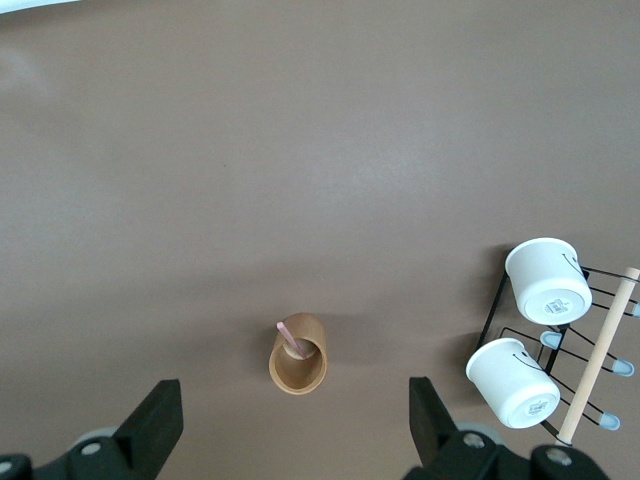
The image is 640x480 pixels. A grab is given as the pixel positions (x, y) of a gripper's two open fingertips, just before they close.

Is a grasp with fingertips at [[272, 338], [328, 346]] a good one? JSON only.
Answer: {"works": true}

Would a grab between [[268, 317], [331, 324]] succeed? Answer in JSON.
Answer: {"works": false, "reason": "slips"}

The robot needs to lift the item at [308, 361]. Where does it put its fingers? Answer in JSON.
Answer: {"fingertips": [[272, 338], [328, 344]]}

